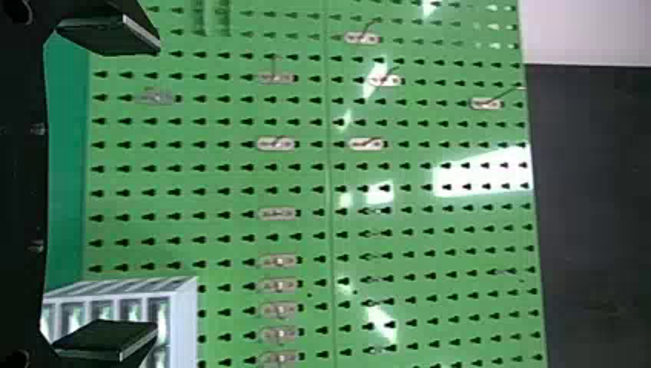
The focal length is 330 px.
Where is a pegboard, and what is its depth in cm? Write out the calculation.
Position in the image: (398, 181)
Endpoints: (86, 184), (532, 184)
Size in the image = 532 − 86 = 446 px
Actual size ≈ 98.5 cm
Depth = focal length × actual size / size in the image = 330 × 98.5 / 446 = 72.9 cm
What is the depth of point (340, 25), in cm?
76.3
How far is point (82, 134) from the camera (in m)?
0.650
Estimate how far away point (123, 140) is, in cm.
67.4
